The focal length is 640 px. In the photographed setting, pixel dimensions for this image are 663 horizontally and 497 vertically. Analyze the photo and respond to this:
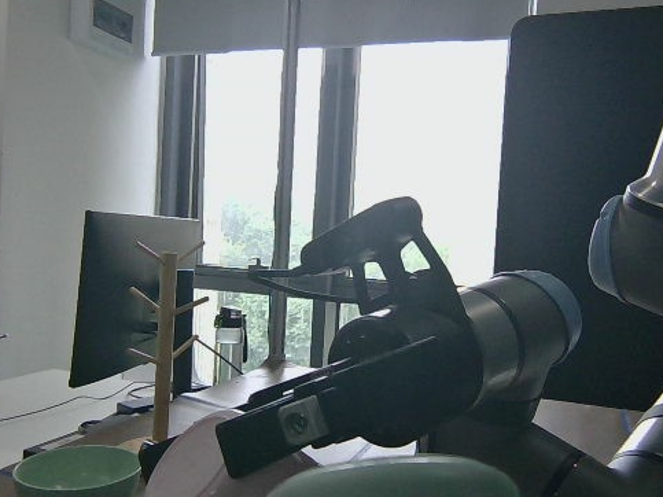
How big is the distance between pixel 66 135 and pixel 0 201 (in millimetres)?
453

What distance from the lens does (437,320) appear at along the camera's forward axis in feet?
1.210

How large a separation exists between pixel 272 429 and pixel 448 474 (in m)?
0.156

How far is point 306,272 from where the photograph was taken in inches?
16.23

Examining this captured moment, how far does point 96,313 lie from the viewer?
3.876 ft

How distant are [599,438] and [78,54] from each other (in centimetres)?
257.2

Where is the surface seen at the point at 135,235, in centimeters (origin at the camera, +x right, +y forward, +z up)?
(-39.4, 129.7, 2.6)

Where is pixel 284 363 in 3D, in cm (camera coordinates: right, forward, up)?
(-11.5, 157.6, -28.4)

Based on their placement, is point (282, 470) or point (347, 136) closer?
point (282, 470)

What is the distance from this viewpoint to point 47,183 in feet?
8.640

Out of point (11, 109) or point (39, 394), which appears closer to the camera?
point (39, 394)

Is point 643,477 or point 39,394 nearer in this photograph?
point 643,477

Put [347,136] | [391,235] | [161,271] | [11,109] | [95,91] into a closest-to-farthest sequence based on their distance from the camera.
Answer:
[391,235] → [161,271] → [11,109] → [95,91] → [347,136]

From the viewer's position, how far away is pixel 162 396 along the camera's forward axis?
0.896 m

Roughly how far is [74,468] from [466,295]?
0.571 meters

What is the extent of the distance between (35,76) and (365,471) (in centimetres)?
279.9

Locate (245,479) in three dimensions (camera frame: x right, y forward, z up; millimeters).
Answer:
(-36, 264, -96)

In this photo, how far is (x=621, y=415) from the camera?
1246 mm

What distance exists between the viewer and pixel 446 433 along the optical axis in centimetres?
45.0

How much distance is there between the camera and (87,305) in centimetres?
115.2

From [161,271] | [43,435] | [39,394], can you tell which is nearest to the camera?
[161,271]

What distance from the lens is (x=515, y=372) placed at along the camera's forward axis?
1.323 ft

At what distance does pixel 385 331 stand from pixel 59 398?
54.84 inches
